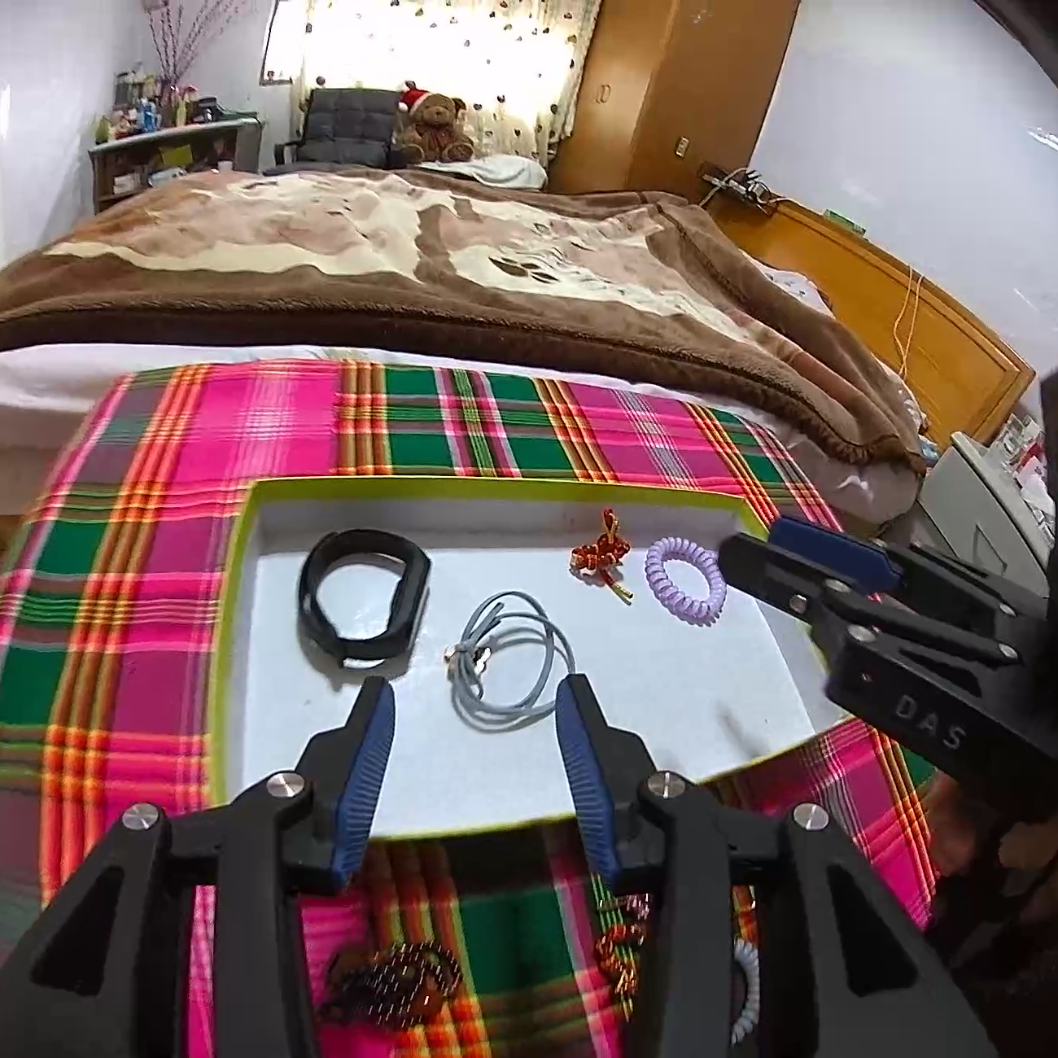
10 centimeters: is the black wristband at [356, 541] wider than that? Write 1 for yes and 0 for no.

0

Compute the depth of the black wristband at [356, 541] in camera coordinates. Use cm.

22.1 centimeters

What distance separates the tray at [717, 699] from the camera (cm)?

21.7 centimeters

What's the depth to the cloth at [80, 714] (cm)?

15.0 centimeters

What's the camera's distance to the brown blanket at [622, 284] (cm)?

90.1 centimeters

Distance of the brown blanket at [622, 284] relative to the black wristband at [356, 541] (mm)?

959 millimeters

